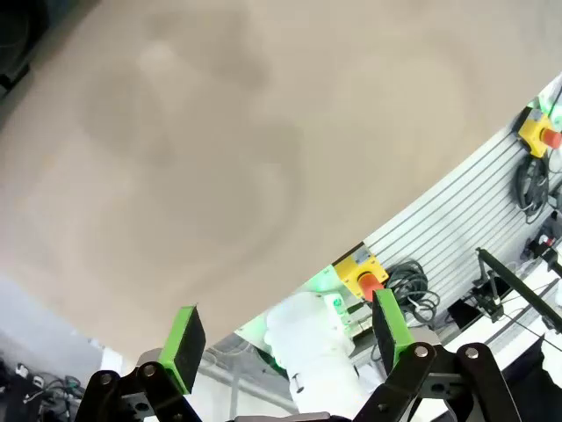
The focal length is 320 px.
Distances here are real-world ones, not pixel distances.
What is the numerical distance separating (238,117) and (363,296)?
38.2cm

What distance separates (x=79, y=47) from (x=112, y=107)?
0.226 feet

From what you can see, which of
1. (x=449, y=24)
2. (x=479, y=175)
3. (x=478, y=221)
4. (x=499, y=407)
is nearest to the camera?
(x=499, y=407)

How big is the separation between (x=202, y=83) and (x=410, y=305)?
2.077ft

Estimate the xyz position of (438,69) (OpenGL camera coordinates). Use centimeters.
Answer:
(17.5, 16.7, -30.5)

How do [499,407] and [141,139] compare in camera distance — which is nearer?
[499,407]

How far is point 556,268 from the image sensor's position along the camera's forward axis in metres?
0.643

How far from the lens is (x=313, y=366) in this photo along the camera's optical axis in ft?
1.539

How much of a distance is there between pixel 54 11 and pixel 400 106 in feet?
1.205

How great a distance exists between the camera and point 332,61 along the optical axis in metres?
0.281

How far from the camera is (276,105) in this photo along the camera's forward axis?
293 millimetres

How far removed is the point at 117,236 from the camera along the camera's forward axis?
1.049 feet

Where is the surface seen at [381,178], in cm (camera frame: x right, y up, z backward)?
(11.4, 4.4, -36.1)

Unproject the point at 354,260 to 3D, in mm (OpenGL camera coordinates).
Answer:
(123, -77, -549)

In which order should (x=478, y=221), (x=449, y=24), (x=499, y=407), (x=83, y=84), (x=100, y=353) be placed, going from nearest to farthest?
(x=499, y=407) < (x=83, y=84) < (x=449, y=24) < (x=478, y=221) < (x=100, y=353)

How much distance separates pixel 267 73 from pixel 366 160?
146 millimetres

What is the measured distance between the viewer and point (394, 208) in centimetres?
38.7

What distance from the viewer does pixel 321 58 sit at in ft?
0.911

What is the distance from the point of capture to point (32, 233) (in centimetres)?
28.9

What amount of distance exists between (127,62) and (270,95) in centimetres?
13.8

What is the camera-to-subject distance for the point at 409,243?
614 millimetres

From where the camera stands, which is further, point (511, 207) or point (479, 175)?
point (511, 207)

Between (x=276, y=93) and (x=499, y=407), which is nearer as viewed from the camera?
(x=499, y=407)
